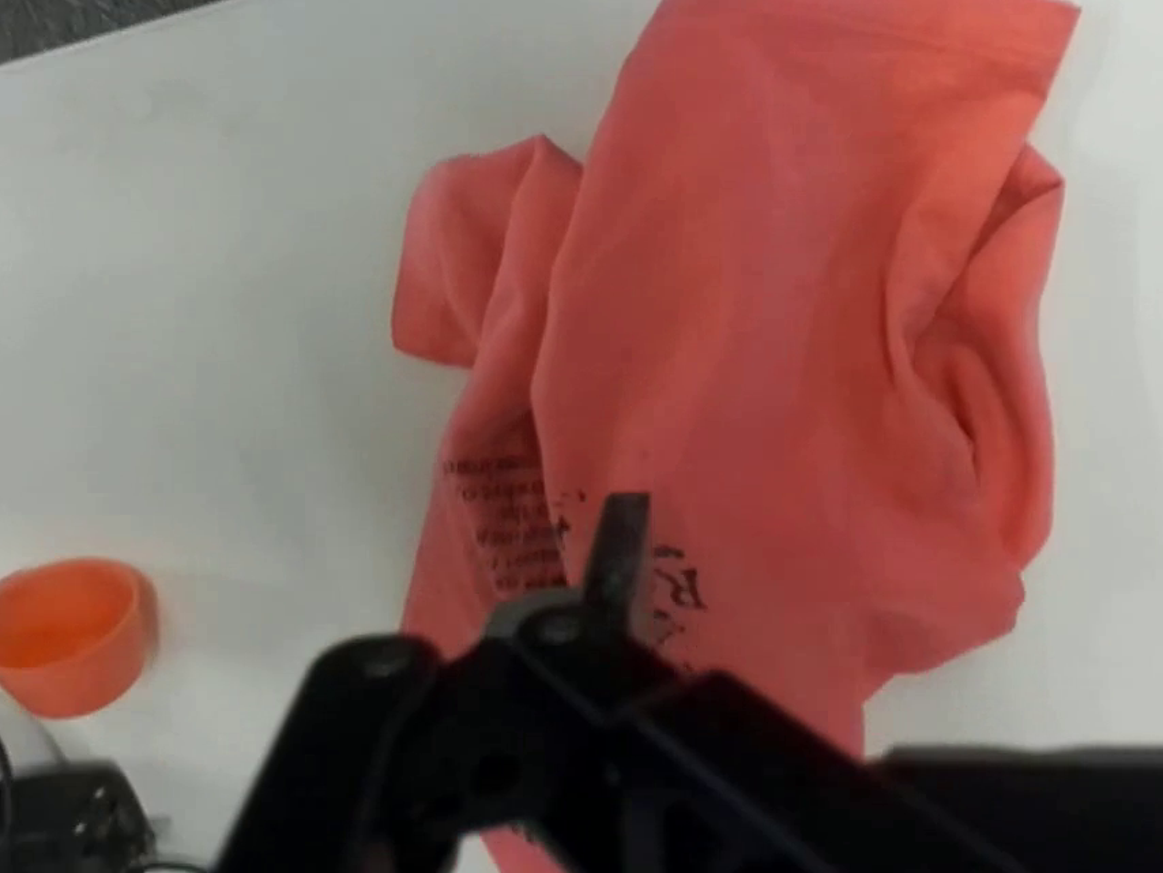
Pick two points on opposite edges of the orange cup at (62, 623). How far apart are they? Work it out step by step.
Physical size ≈ 6.3 cm
Opposite edges: (47, 564), (85, 714)
Size in the image = √((85 - 47)² + (714 - 564)²) = 155 px
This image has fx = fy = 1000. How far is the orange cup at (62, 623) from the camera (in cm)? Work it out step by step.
Distance from the camera = focal length × physical size / size in the image = 1000 × 6.3 / 155 = 40.6 cm
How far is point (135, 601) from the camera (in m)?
0.41
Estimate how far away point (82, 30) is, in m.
1.07
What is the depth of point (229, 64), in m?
0.33
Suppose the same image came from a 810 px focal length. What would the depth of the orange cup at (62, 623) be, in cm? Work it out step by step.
Distance from the camera = focal length × physical size / size in the image = 810 × 6.3 / 155 = 32.9 cm
